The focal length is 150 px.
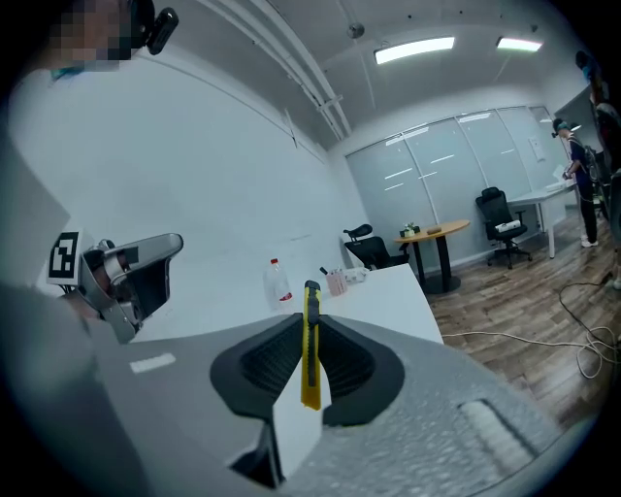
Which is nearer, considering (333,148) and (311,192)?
(311,192)

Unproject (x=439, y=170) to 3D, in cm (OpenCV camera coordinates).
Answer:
(190.5, -113.6, 164.2)

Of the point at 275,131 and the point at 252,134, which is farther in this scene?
the point at 275,131

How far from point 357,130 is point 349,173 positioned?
80.8 centimetres

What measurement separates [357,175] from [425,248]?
1.599 meters

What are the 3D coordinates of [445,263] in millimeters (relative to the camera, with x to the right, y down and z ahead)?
(1541, 202, 1337)

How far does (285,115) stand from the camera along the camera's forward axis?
131.8cm

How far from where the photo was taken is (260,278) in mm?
617

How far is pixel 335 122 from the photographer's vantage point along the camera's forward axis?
1.782 meters

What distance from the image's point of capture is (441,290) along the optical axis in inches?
53.52

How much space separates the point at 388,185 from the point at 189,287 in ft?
8.377

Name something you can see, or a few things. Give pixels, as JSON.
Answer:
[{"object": "yellow utility knife", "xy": [310, 340]}]

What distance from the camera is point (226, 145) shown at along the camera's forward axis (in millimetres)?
601

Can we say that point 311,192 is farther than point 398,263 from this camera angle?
No

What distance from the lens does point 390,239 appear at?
218.3 cm

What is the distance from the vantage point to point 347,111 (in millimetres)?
2059

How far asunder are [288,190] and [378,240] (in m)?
0.979

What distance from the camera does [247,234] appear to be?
2.036 ft
